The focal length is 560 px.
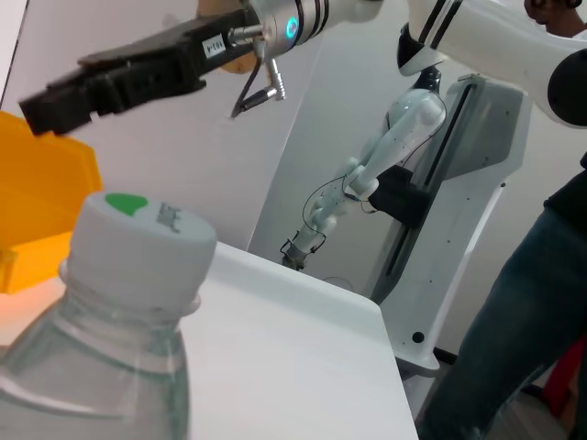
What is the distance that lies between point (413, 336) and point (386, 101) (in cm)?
107.7

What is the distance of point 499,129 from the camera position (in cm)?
192.4

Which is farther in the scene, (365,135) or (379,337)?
(365,135)

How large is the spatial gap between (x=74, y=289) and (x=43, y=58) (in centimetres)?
79.1

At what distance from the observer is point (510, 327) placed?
127.4 cm

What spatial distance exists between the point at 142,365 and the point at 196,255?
3.0 cm

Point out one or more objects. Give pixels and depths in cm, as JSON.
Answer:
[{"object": "cap", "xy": [142, 240], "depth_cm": 11.9}]

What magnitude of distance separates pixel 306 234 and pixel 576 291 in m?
1.040

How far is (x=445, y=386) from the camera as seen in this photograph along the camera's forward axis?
1404 millimetres

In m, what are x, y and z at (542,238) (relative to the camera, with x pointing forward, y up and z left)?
(1.240, -0.036, -0.561)

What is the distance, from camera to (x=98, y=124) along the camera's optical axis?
2.711 ft

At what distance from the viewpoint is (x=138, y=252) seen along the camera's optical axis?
119 mm

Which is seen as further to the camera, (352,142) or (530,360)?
(352,142)

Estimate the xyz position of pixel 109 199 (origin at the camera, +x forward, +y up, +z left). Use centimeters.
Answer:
(13.0, 0.5, 4.1)

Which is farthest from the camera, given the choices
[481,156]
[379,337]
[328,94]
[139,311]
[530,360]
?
[328,94]

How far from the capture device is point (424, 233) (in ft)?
6.684

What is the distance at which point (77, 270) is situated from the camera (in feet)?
0.404

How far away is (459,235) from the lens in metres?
2.007
